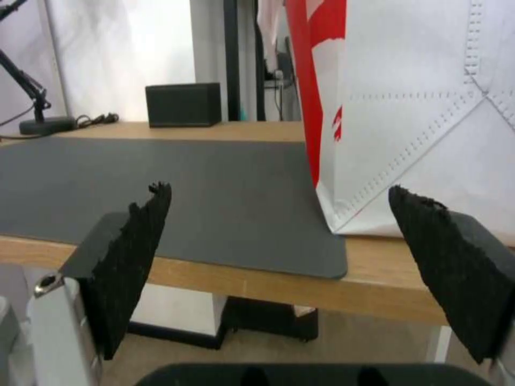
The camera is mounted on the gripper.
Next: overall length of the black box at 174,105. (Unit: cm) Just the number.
22.3
